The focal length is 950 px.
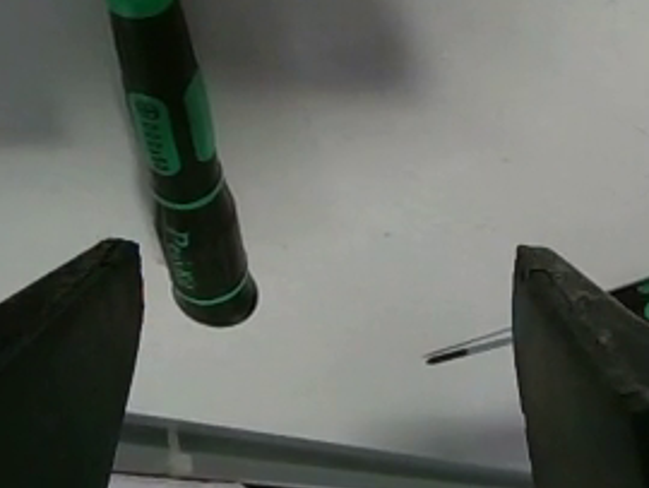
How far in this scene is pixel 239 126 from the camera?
169mm

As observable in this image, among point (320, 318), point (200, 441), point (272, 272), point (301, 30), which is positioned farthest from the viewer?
point (200, 441)

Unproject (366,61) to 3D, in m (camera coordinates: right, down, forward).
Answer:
(0.007, -0.031, 0.158)

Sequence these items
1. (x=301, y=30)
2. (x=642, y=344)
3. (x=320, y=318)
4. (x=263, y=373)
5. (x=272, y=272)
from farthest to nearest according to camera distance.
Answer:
1. (x=263, y=373)
2. (x=320, y=318)
3. (x=272, y=272)
4. (x=301, y=30)
5. (x=642, y=344)

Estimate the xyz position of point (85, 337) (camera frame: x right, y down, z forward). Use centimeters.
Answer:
(-3.0, 1.2, 12.3)

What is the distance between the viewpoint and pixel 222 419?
12.55 inches

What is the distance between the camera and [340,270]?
9.16 inches

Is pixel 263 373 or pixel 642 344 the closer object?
pixel 642 344

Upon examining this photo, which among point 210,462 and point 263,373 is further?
point 210,462

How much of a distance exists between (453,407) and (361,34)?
229 mm

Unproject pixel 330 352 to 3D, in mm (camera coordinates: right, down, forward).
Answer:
(2, 31, 281)

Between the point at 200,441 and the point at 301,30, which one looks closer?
the point at 301,30

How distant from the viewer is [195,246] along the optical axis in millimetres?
180

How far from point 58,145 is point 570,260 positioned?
144 millimetres

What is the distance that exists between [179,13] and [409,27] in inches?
1.55

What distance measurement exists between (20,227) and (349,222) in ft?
0.227

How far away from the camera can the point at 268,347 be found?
270 mm

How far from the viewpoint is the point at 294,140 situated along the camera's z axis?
0.177 meters

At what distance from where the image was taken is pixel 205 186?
6.53 inches

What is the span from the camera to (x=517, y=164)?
7.91 inches

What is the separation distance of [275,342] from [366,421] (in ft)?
0.322

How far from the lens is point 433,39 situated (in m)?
0.157

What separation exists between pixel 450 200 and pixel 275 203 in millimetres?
40
